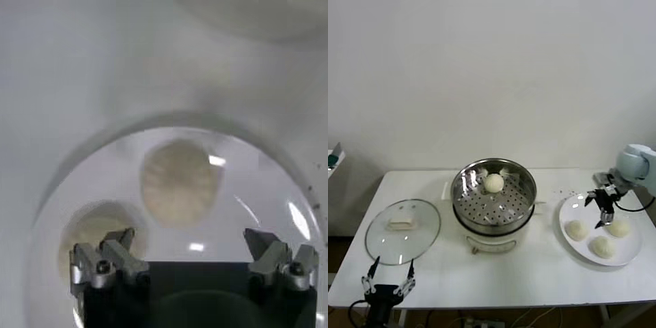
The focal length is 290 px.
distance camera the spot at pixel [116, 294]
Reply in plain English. Roughly 14.1 cm from the viewpoint.
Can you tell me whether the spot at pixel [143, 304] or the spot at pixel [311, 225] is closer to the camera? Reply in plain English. I'd say the spot at pixel [143, 304].
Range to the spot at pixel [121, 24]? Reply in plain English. About 33.4 cm from the camera.
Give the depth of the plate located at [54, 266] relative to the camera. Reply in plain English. The camera is 30.4 cm from the plate located at [54, 266].
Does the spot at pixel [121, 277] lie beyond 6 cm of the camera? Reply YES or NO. YES
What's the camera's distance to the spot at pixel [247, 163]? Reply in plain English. 31.1 cm from the camera.
